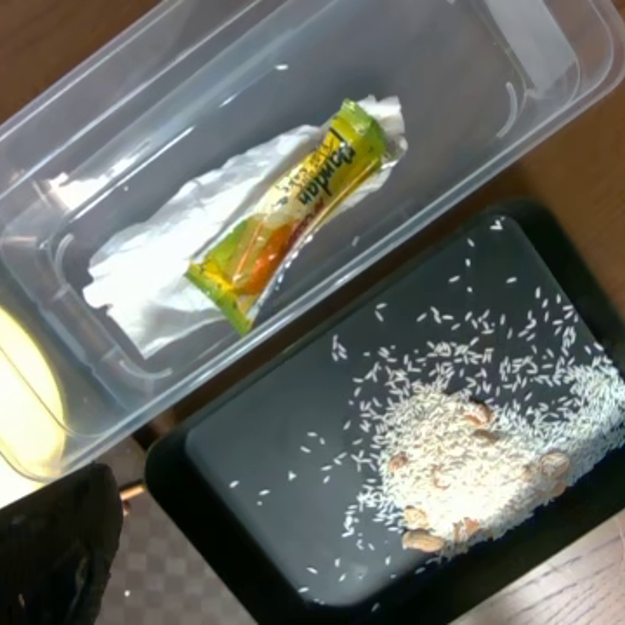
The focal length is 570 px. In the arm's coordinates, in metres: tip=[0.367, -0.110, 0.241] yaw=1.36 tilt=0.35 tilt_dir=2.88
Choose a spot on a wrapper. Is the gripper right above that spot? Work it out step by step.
Wrapper: pixel (289, 207)
Where the gripper would land: (384, 333)
Offset right in the image ≈ -0.052 m
Offset up in the image ≈ 0.073 m
Image right, in the arm's axes = (cos(yaw), sin(yaw)) = (cos(1.36), sin(1.36)) = (0.209, 0.978)
Image up, in the arm's axes = (-sin(yaw), cos(yaw)) = (-0.978, 0.209)
Move = offset right × image right + offset up × image up = -0.052 × (0.209, 0.978) + 0.073 × (-0.978, 0.209) = (-0.082, -0.036) m
Target = tip + move = (0.367, -0.110) + (-0.082, -0.036) = (0.285, -0.146) m
Length of the move = √((-0.082)² + (-0.036)²) = 0.090 m
Lined up (within 0.02 m)? 0.090 ≥ 0.02, so no
